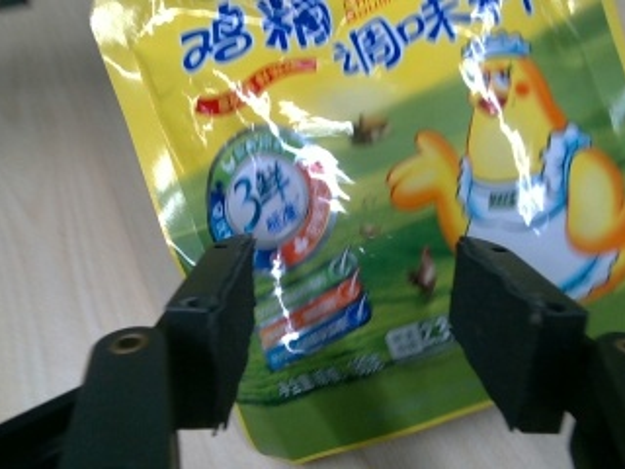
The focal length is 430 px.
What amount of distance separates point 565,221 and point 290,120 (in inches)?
3.75

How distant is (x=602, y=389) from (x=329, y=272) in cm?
8.5

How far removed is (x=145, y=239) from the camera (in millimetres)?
186

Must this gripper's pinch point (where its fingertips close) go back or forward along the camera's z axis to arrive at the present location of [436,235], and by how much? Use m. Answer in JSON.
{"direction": "forward", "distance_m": 0.024}

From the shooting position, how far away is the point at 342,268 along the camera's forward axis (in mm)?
136

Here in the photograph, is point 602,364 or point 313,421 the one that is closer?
point 602,364

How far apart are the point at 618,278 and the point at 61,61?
29.8 cm

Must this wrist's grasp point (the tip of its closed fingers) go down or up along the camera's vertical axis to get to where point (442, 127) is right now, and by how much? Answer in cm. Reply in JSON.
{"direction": "up", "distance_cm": 4.3}

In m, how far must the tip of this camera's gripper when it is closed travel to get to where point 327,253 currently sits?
0.024

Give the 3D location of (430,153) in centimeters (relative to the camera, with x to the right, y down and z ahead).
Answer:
(3.8, -2.6, 13.6)

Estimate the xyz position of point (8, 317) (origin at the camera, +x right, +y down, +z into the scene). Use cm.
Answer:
(-12.4, 3.4, 17.1)

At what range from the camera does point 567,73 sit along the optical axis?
0.135 meters

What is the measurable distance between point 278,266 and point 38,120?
7.07 inches

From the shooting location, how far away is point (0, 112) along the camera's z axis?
0.761ft

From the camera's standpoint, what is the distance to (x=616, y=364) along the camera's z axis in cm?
5.9

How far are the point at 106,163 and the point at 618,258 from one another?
21.8 centimetres

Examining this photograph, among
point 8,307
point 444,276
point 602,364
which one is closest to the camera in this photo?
point 602,364

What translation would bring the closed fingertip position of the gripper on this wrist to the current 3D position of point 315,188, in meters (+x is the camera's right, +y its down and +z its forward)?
(-0.008, -0.023, 0.024)

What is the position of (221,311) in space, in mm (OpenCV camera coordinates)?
(-15, 13, 72)

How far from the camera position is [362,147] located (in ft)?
0.449

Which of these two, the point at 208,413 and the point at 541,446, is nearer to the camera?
the point at 208,413

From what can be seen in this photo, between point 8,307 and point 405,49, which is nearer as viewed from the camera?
point 405,49

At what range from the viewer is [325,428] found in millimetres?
136

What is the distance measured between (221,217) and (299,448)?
7.9cm

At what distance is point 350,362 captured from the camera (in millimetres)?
136

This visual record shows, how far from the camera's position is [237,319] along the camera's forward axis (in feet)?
0.269

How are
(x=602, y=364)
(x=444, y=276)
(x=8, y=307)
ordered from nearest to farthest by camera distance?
(x=602, y=364), (x=444, y=276), (x=8, y=307)
